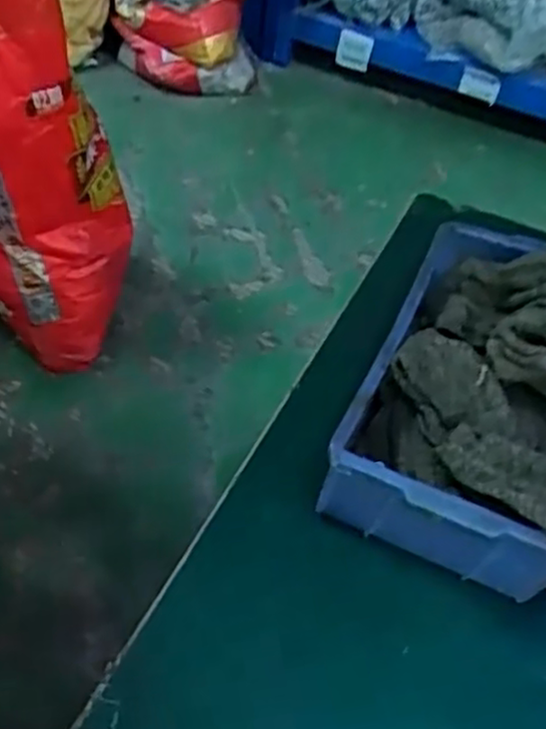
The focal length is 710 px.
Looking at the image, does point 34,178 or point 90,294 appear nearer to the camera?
point 34,178

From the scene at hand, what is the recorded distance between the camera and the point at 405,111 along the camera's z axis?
1670 mm

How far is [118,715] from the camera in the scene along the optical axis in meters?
0.243

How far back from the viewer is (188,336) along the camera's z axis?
1.309m

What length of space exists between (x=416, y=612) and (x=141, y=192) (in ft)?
4.418

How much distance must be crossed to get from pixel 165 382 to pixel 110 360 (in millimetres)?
115

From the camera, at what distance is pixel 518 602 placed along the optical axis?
29.6cm

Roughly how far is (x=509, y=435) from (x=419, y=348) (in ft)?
0.165

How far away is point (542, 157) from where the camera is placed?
1.613 metres

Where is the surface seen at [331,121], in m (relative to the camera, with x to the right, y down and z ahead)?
(0.104, -0.506, 1.712)

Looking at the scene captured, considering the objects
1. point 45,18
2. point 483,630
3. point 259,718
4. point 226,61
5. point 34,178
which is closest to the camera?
point 259,718

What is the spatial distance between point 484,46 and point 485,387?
146.2 cm

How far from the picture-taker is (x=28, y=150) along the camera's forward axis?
3.311 ft

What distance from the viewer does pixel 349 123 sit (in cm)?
170.6

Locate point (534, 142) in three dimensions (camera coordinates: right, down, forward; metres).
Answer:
(0.486, -0.409, 1.617)

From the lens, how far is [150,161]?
1597mm

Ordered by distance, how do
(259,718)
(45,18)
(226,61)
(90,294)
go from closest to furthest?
(259,718), (45,18), (90,294), (226,61)

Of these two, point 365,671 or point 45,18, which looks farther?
point 45,18

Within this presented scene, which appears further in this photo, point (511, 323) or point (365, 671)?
point (511, 323)

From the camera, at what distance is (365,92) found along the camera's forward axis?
171.7 centimetres

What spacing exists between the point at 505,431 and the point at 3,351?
3.680ft

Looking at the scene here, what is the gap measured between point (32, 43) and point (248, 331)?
0.574 m

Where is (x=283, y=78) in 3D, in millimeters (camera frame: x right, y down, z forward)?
(1, -612, 1739)
